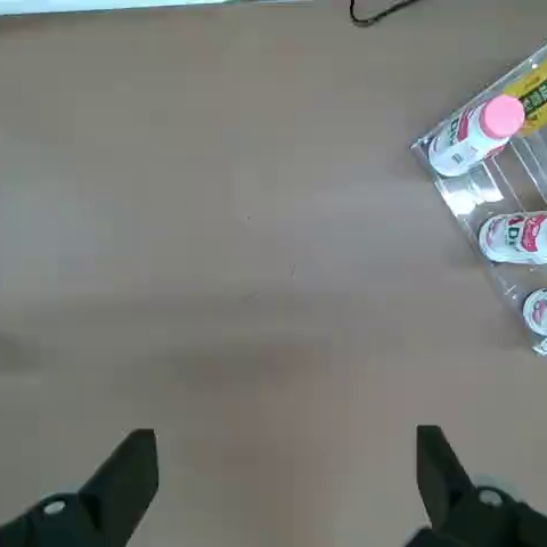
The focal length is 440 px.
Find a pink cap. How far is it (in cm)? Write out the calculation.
Pixel: (501, 114)
Endpoints: (493, 100), (511, 135)
Span in pixels = sqrt((511 - 493)**2 + (135 - 100)**2) = 39 px
Real span ~ 3.8 cm
Distance = focal length * real span / span in pixels = 440 * 3.8 / 39 = 42.9 cm
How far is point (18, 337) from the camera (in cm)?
65.9
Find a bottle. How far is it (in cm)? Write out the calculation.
Pixel: (479, 131)
Endpoints: (463, 112), (489, 155)
Span in pixels = sqrt((489 - 463)**2 + (155 - 112)**2) = 50 px
Real span ~ 5.4 cm
Distance = focal length * real span / span in pixels = 440 * 5.4 / 50 = 47.5 cm
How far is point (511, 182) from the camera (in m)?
0.612
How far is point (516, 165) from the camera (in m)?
0.609
